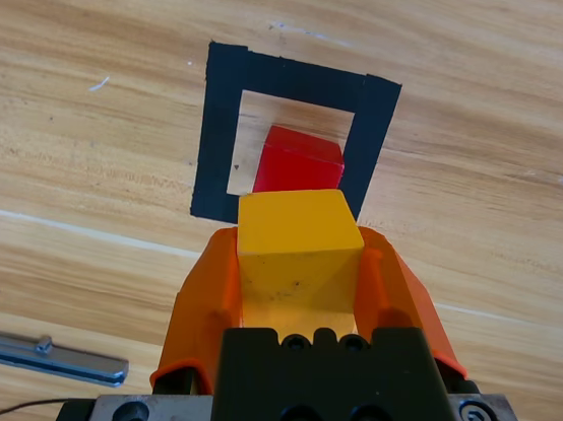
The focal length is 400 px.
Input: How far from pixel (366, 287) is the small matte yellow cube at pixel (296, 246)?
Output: 2.5 centimetres
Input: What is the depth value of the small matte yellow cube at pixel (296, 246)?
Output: 12.7 centimetres
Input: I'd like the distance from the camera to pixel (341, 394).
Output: 6.9 centimetres
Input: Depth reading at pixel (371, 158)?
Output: 22.7 centimetres
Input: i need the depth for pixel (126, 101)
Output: 22.3 centimetres
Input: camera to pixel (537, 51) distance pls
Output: 19.8 centimetres
